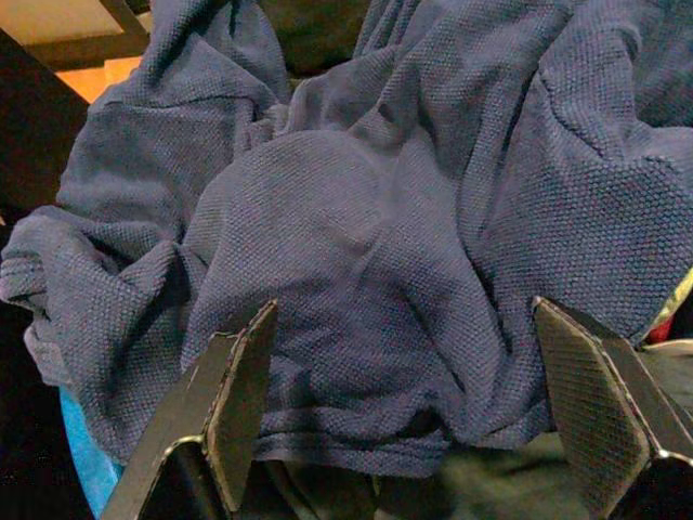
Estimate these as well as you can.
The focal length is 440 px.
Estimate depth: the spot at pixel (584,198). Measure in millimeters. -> Somewhere near 98 millimeters.
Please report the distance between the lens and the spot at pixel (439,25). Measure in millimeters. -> Looks like 139 millimeters.
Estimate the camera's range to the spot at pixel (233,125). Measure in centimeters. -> It's about 16.4 centimeters away.
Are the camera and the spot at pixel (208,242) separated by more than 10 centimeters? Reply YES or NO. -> YES
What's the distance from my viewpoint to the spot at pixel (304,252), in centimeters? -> That's 14.2 centimeters.
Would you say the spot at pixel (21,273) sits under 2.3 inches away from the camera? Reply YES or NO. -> NO
